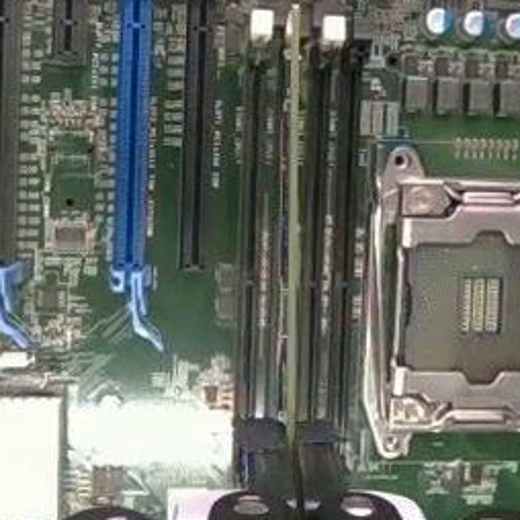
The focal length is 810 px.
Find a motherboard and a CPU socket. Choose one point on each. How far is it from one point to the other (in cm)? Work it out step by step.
Motherboard: at (158, 150), depth ≈ 26.0 cm
CPU socket: at (482, 326), depth ≈ 26.9 cm
Difference in the image plane ≈ 12.2 cm
Depth difference = 26.9 − 26.0 = 0.9 cm
Total distance = √(difference in the image plane² + depth difference²) = √(12.2² + 0.9²) = 12.2 cm
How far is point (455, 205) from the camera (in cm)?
26.5
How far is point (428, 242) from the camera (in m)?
0.26
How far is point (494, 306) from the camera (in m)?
0.27
